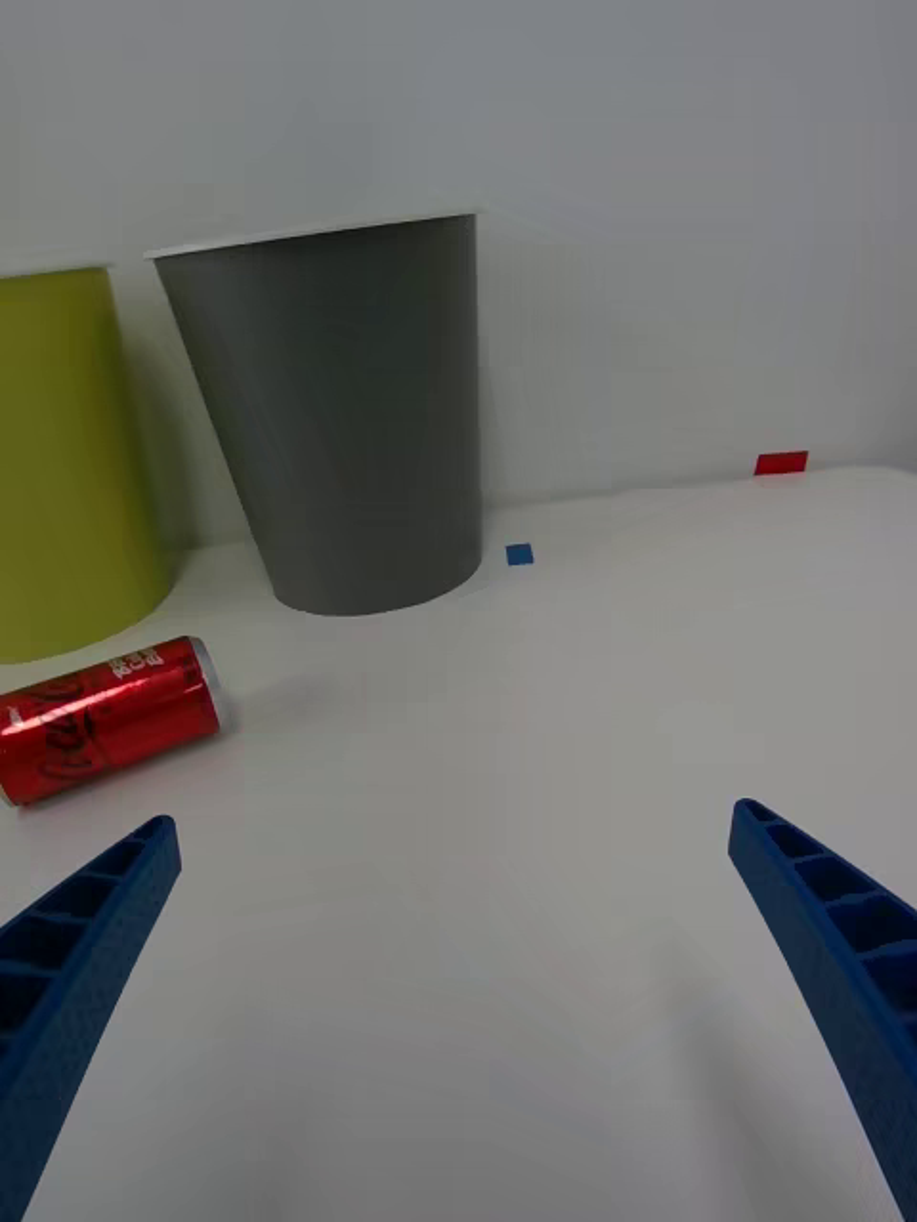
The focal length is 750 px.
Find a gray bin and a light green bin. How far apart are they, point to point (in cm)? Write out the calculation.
Gray bin: at (344, 421), depth ≈ 42.8 cm
Light green bin: at (67, 466), depth ≈ 45.5 cm
Gap across the image ≈ 17.5 cm
Depth gap = 45.5 − 42.8 = 2.7 cm
Distance = √(gap across the image² + depth gap²) = √(17.5² + 2.7²) = 17.7 cm
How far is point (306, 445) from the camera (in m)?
0.436
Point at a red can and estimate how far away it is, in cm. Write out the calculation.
Pixel: (104, 718)
Edges: (87, 669), (121, 770)
Apparent span = √((121 − 87)² + (770 − 669)²) = 107 px
Actual span ≈ 5.2 cm
Distance from the camera = focal length × actual span ÷ apparent span = 750 × 5.2 ÷ 107 = 36.4 cm
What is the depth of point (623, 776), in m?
0.327
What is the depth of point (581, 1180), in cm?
19.1
